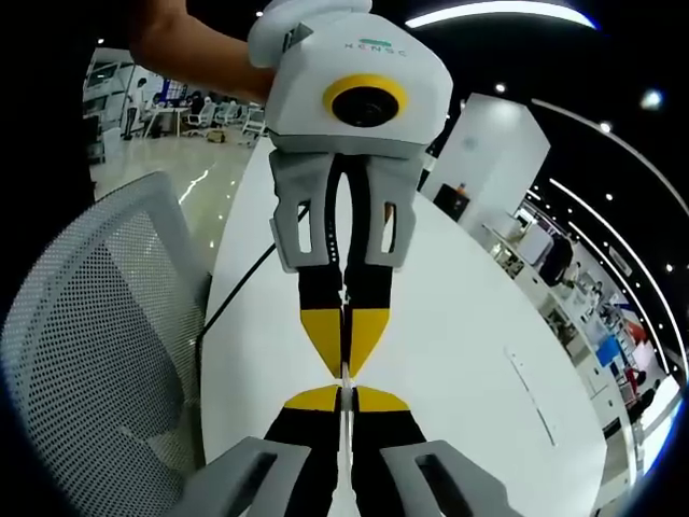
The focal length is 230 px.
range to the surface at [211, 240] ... 1.62 m
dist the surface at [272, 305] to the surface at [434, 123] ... 0.27 m
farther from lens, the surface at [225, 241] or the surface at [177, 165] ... the surface at [177, 165]
